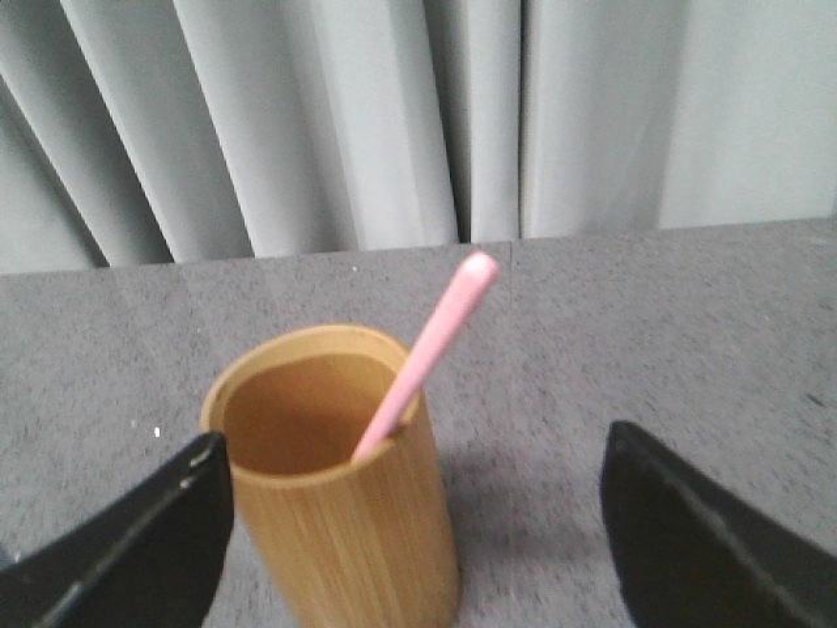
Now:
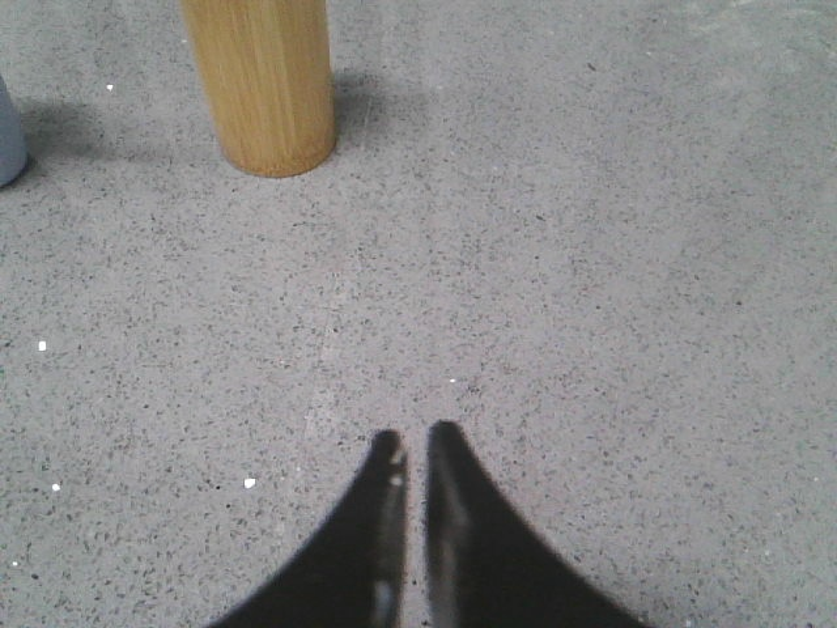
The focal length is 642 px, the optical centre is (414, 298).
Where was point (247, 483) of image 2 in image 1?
out of view
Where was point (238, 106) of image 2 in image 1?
[330, 614]
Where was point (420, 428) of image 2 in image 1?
out of view
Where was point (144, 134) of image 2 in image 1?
hidden
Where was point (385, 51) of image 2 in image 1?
[516, 407]
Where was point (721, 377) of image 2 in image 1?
out of view
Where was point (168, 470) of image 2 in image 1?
out of view
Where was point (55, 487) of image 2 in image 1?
out of view
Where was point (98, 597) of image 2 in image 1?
out of view
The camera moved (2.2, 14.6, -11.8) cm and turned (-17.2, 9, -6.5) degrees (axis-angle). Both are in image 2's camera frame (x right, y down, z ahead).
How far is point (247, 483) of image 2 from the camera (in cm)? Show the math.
Same point in image 1: out of view, so can't triangulate
Depth ~ 30.2 cm
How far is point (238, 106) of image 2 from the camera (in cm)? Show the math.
Same point in image 1: (330, 614)
Lens distortion: small
With the camera's turn undone = (330, 614) rotated by (17.2, -9, 6.5) degrees = (213, 391)
Parallax in y = 391 - 106 = 285 px
Pixels from centre = 391 - 298 = 93 px
Depth = (focal length * move down - pixels from centre * move ahead) / parallax = (642 * 14.6 - 93 * (-11.8)) / 285 = (9373.2 - (-1097.4)) / 285 = 10470.6 / 285 = 36.7 cm
